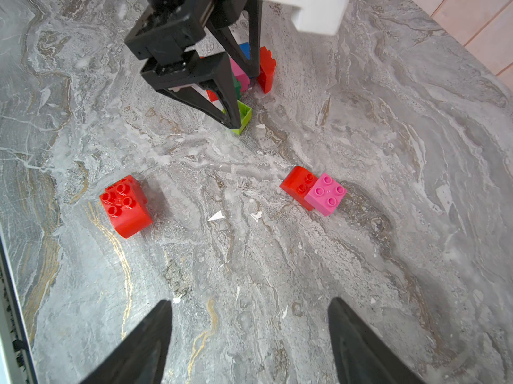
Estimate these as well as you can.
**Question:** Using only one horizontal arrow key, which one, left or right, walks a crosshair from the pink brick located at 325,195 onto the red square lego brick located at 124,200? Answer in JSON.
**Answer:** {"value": "left"}

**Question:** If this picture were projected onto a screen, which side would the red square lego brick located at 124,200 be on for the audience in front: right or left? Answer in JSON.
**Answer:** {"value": "left"}

